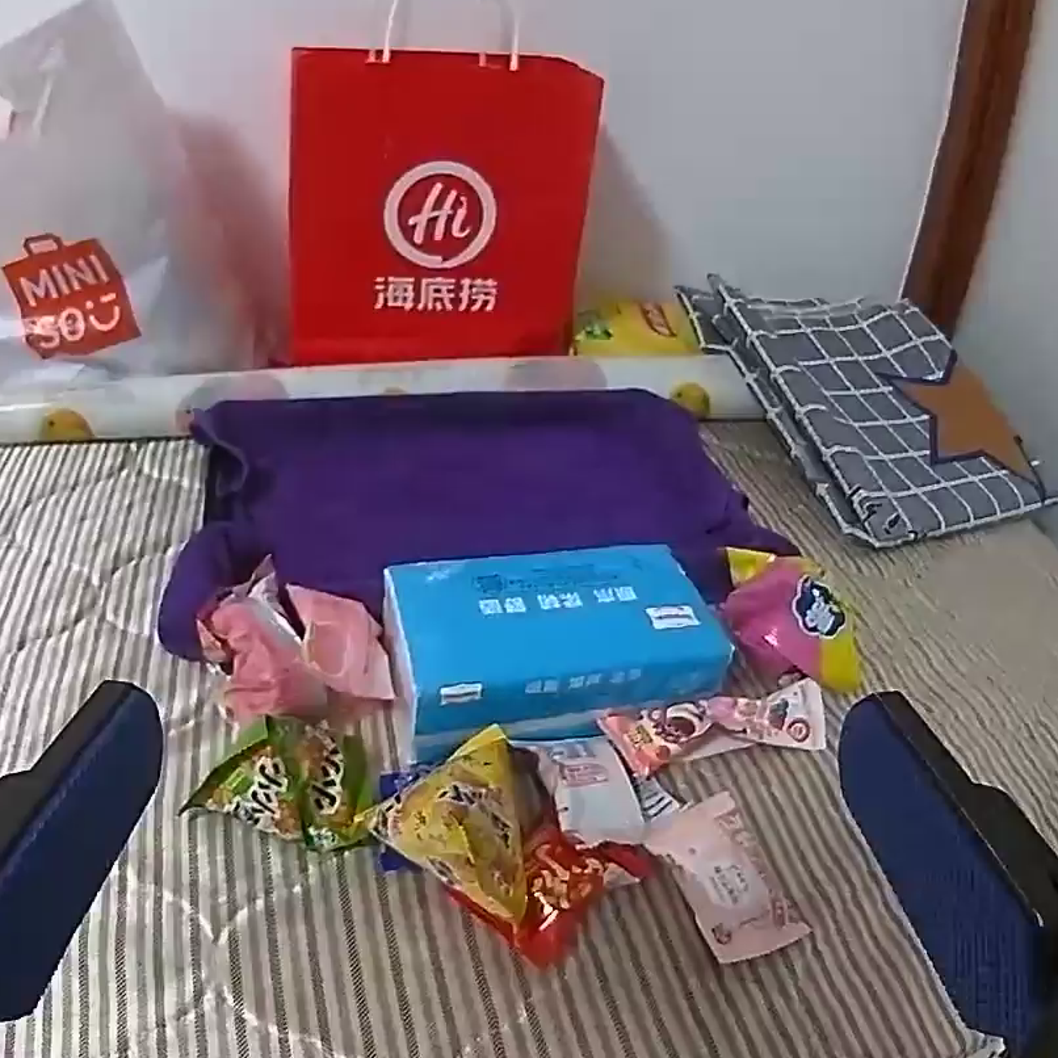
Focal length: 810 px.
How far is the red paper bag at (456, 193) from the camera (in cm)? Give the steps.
True size: about 22.6 cm
Edge pixels: (289, 197), (589, 190)
Size in the image = sqrt((589 - 289)^2 + (197 - 190)^2) = 300 px
Depth = focal length * true size / size in the image = 810 * 22.6 / 300 = 61.0 cm
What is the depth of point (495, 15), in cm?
61.0
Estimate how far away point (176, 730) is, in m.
0.36
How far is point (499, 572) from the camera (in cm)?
39.4
